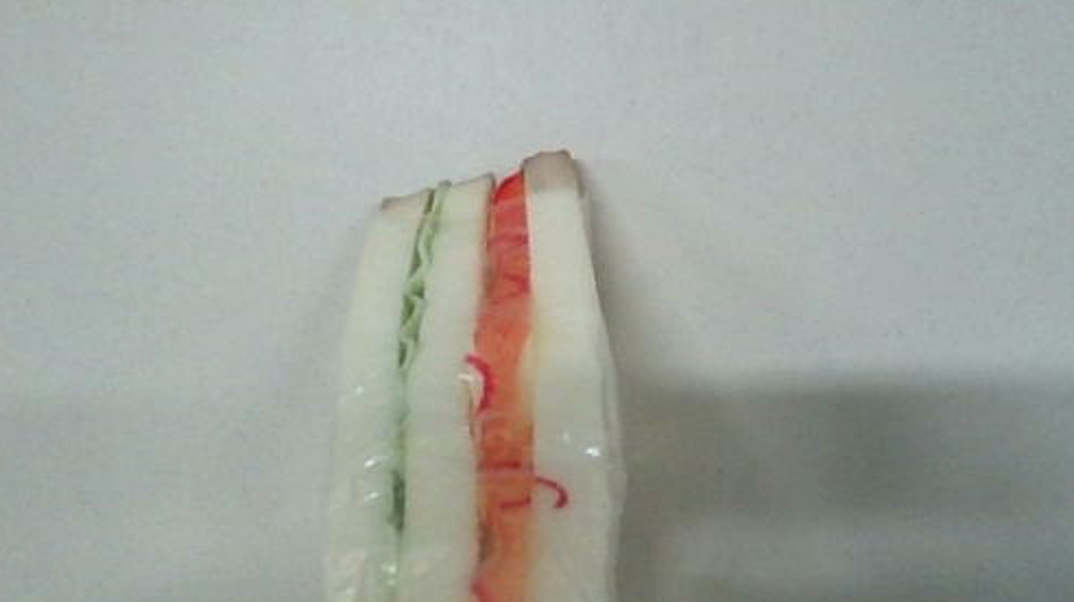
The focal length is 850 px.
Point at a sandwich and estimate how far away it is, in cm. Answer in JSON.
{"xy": [476, 478], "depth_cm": 13.7}
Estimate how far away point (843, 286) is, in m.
0.191
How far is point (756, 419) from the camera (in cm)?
19.8
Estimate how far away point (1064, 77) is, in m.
0.179
